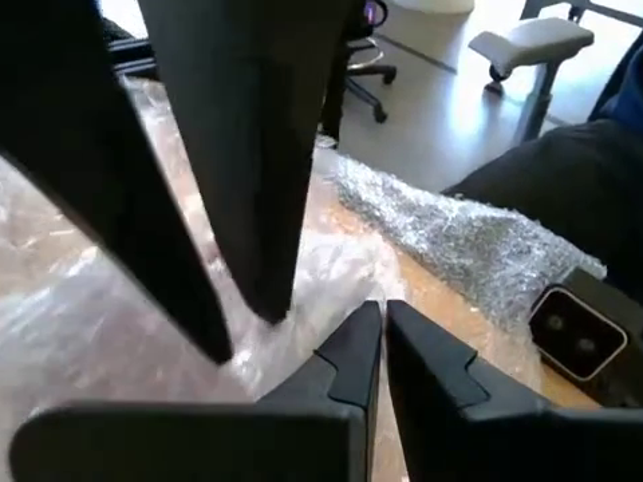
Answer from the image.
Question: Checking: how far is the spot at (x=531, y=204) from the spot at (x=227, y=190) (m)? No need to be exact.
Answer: 0.57

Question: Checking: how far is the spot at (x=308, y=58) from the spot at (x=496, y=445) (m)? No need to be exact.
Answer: 0.06

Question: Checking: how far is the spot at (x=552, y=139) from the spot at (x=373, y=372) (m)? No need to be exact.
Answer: 0.68

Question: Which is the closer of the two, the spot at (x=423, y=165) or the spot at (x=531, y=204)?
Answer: spot at (x=531, y=204)

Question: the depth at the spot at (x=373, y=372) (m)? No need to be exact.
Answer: 0.07

